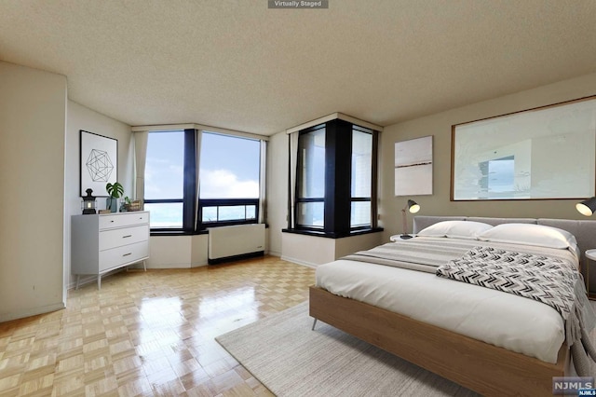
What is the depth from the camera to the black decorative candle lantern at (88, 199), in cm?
338.9
